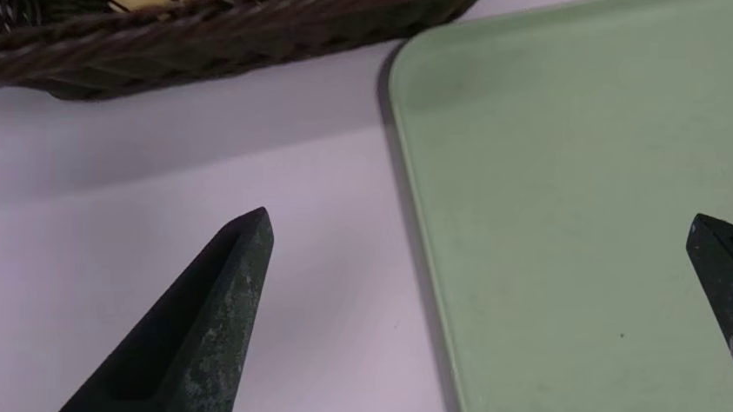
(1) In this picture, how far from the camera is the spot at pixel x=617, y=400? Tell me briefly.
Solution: About 0.257 m.
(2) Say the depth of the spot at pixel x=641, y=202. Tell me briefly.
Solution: Approximately 0.282 m.
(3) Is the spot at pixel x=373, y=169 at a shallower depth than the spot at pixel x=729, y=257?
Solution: no
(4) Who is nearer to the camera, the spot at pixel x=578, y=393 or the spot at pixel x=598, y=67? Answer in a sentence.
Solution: The spot at pixel x=578, y=393 is nearer.
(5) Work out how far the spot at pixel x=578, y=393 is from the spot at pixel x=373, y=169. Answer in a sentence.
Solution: They're about 0.155 m apart.
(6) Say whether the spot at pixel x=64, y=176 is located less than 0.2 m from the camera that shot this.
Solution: no
